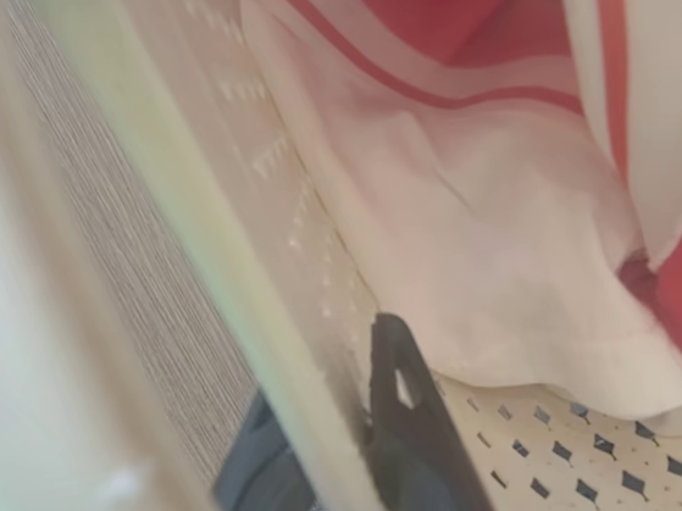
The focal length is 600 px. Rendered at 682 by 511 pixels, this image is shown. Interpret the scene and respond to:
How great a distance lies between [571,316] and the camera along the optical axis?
0.123 metres

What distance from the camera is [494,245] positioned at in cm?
13.2

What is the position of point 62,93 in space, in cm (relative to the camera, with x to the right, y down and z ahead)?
(-17.4, -10.2, 37.9)

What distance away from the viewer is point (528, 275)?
127 millimetres

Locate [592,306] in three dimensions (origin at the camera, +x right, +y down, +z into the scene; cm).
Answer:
(5.1, 1.0, 11.9)

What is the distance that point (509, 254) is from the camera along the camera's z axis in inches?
5.11

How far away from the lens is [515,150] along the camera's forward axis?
0.411 ft

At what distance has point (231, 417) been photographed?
42.6cm

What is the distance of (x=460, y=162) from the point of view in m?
0.134

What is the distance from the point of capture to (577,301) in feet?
0.397

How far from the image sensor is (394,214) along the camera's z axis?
14.4cm

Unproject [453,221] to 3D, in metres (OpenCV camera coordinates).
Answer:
(0.026, -0.008, 0.137)

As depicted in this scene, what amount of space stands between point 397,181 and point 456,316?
0.035 meters
